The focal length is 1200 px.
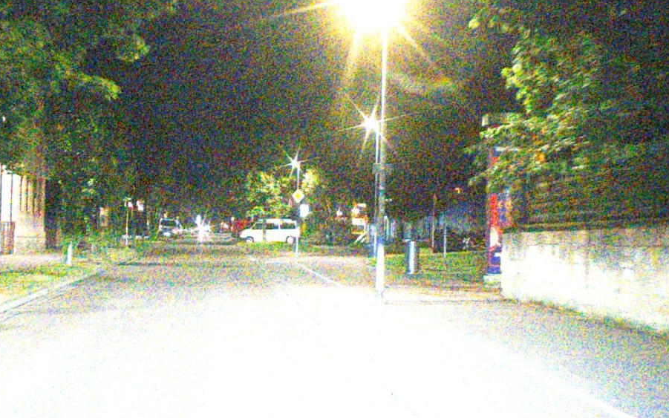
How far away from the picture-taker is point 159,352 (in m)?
14.9

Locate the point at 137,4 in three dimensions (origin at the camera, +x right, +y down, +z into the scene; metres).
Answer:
(-3.75, -3.72, 22.72)

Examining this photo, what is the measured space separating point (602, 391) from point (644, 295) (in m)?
6.84

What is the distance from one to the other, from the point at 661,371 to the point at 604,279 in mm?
6883

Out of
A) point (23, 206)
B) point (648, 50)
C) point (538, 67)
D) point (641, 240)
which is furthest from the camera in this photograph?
point (23, 206)

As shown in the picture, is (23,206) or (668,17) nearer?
(668,17)

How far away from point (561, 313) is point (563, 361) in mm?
7307

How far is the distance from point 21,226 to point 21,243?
88 cm

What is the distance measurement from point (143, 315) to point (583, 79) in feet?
27.9

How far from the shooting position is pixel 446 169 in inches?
2932

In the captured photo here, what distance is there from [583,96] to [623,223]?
10.1 feet

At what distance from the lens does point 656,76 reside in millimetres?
19256

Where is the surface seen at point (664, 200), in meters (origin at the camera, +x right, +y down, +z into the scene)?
(4.64, -0.12, 17.32)

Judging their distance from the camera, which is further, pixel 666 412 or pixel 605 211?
pixel 605 211

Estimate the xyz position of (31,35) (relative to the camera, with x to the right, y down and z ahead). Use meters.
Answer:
(-5.29, -2.89, 20.63)

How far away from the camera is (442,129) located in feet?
243

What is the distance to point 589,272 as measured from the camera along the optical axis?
2031cm

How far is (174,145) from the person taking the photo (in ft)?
232

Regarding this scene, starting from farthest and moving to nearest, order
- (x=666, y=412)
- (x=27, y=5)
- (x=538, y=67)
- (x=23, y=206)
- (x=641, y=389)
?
(x=23, y=206), (x=27, y=5), (x=538, y=67), (x=641, y=389), (x=666, y=412)

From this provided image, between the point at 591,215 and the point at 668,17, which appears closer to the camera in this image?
the point at 668,17

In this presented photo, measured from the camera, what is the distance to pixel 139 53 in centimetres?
2255

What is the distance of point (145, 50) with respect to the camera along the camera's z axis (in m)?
22.6

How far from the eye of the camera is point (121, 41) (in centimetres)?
2329
